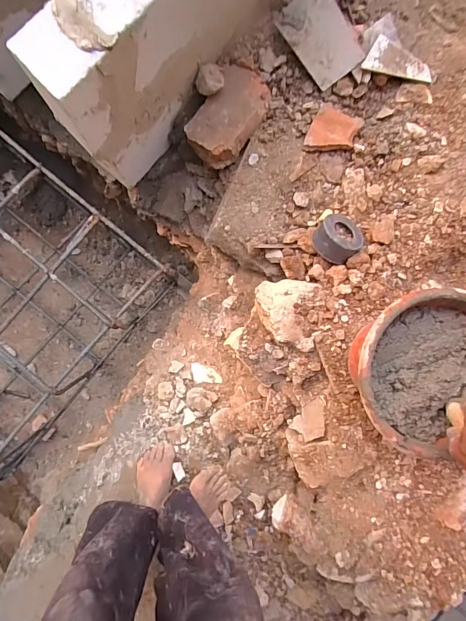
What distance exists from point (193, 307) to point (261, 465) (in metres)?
0.433

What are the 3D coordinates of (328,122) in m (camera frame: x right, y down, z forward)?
(0.177, -0.350, 0.698)

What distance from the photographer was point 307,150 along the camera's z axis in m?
0.706

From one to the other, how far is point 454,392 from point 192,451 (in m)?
0.605

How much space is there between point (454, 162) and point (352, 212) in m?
0.200

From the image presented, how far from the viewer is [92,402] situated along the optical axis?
1443 millimetres

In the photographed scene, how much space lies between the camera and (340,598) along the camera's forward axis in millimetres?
804

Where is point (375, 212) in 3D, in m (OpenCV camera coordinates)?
(0.264, -0.182, 0.692)

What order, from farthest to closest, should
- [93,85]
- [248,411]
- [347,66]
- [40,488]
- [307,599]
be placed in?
[40,488] > [307,599] > [248,411] > [347,66] > [93,85]

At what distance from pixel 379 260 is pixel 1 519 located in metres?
1.258

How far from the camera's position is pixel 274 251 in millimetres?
734

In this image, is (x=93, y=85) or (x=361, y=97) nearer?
(x=93, y=85)

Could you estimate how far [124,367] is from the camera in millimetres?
1453

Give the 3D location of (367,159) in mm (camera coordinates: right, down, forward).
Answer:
(250, -282, 700)

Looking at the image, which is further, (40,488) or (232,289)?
(40,488)

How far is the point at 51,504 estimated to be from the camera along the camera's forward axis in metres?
0.988

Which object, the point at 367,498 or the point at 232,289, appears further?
the point at 232,289

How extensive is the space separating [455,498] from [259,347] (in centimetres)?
47.0

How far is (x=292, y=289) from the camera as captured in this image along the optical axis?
69.1cm

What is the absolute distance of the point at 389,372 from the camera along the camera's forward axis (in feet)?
1.833

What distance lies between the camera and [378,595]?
725mm

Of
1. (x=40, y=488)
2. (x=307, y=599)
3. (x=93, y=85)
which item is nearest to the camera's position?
(x=93, y=85)

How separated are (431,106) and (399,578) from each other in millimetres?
892
